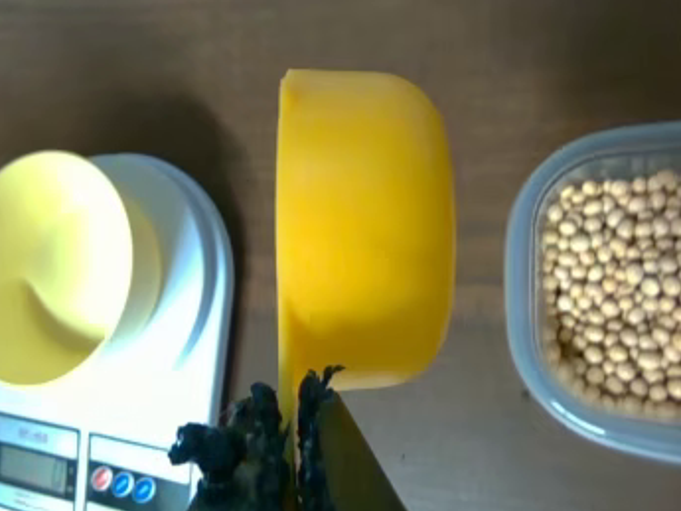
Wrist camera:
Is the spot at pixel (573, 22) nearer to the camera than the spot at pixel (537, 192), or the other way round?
the spot at pixel (537, 192)
